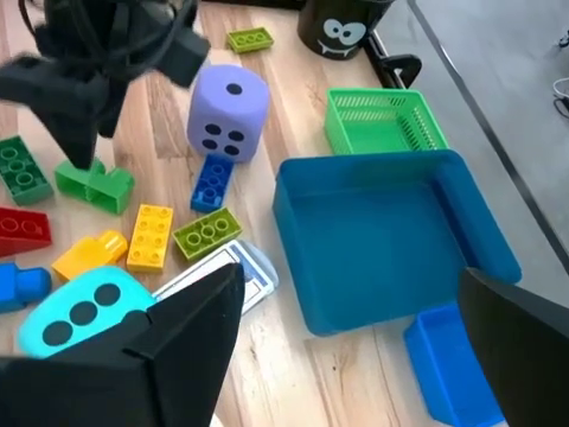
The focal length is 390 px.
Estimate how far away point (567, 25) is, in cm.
320.9
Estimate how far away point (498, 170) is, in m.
2.049
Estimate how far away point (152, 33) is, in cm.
27.7
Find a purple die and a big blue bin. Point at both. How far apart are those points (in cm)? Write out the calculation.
Purple die: at (229, 109), depth ≈ 39.6 cm
Big blue bin: at (381, 242), depth ≈ 48.0 cm
Difference in the image plane ≈ 22.2 cm
Depth difference = 48.0 - 39.6 = 8.4 cm
Distance = √(difference in the image plane² + depth difference²) = √(22.2² + 8.4²) = 23.7 cm
